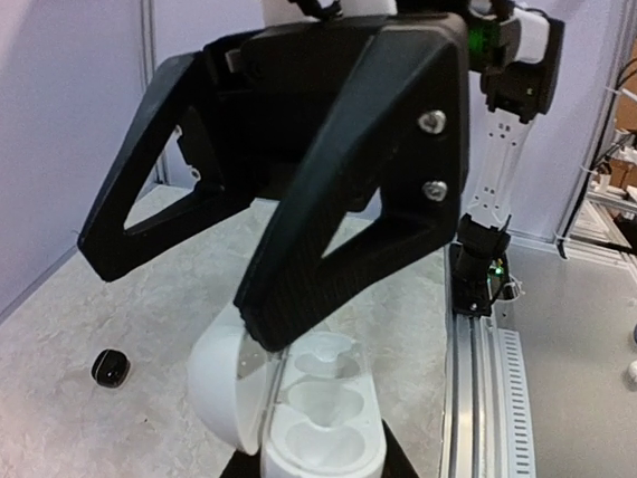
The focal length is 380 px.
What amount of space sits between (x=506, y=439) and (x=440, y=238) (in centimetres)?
43.8

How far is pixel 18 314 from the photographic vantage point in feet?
1.666

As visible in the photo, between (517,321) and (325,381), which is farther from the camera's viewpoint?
(517,321)

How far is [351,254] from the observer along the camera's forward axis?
0.093m

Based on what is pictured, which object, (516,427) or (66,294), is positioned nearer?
(516,427)

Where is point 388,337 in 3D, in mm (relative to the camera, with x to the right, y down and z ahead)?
(104, 146, 545)

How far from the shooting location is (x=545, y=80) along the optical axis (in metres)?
0.375

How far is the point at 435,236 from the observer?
0.108 metres

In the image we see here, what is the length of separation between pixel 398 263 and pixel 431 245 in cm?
1.4

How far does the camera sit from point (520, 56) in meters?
0.340

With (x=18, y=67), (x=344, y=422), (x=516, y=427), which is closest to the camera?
(x=344, y=422)

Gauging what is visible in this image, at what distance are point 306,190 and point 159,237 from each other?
0.068m

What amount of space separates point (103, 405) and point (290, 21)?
48.9cm

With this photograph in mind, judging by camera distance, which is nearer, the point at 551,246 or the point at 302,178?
the point at 302,178

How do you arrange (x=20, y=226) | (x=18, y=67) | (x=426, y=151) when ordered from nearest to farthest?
(x=426, y=151)
(x=18, y=67)
(x=20, y=226)

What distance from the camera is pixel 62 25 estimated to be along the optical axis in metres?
0.520

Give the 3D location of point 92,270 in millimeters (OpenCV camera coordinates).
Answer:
(-420, 59, 620)

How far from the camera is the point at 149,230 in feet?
0.368

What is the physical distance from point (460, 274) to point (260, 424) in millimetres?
631

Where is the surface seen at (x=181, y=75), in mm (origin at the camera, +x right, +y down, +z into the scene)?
(-45, -54, 113)

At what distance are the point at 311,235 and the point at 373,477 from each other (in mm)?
48

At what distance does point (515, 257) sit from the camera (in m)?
0.736

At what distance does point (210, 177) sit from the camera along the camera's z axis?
0.457 feet
